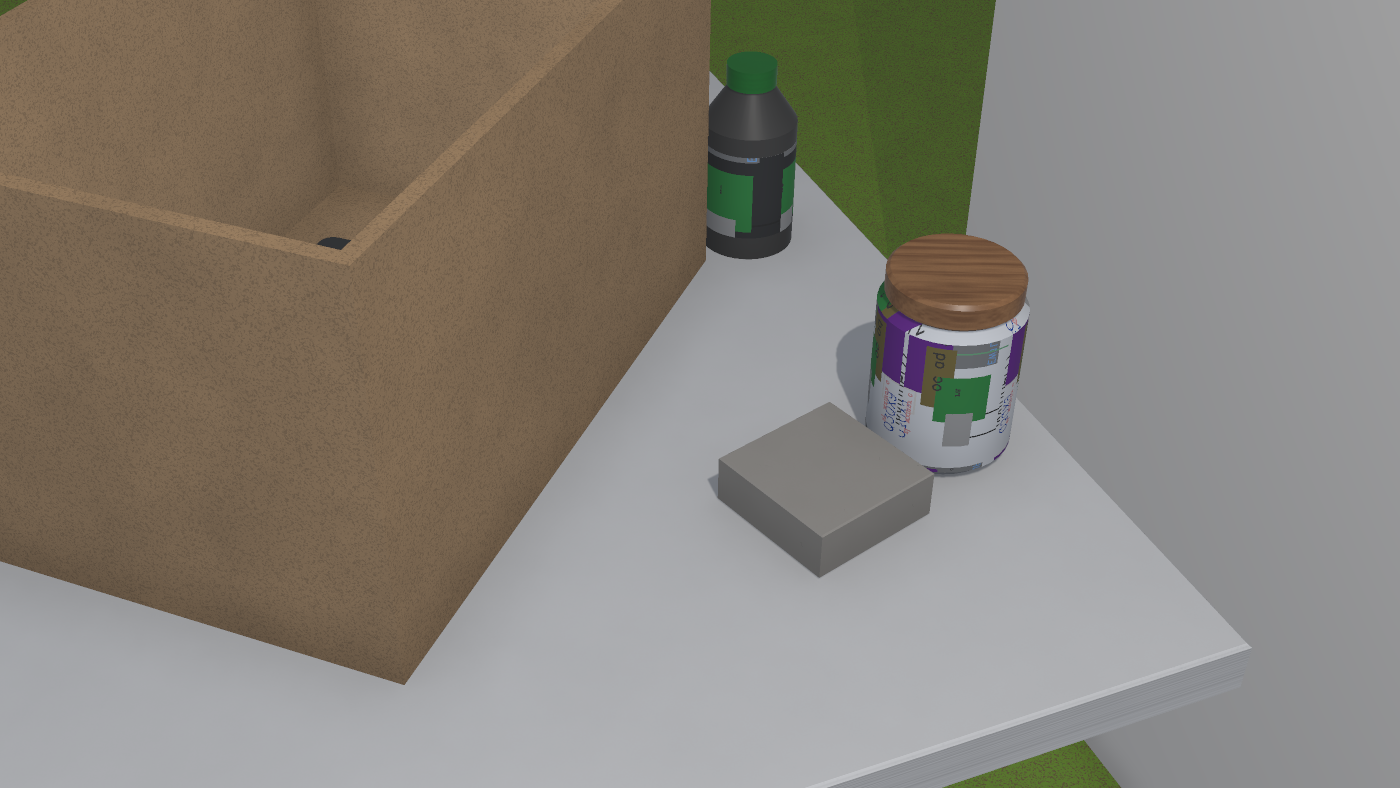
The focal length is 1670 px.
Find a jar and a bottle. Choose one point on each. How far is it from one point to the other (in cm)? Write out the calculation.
Jar: pixel (948, 350), depth ≈ 81.1 cm
Bottle: pixel (750, 161), depth ≈ 98.8 cm
Difference in the image plane ≈ 14.8 cm
Depth difference = 98.8 − 81.1 = 17.7 cm
Straight-line distance = √(difference in the image plane² + depth difference²) = √(14.8² + 17.7²) = 23.1 cm
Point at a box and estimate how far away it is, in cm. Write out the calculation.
Position in the image: (824, 488)
Opposite edges: (762, 436), (889, 536)
Apparent size = √((889 − 762)² + (536 − 436)²) = 162 px
True size ≈ 8.2 cm
Depth = focal length × true size / apparent size = 1670 × 8.2 / 162 = 84.5 cm
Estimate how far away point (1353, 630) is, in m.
1.15
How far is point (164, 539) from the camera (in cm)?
74.5
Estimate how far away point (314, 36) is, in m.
1.02
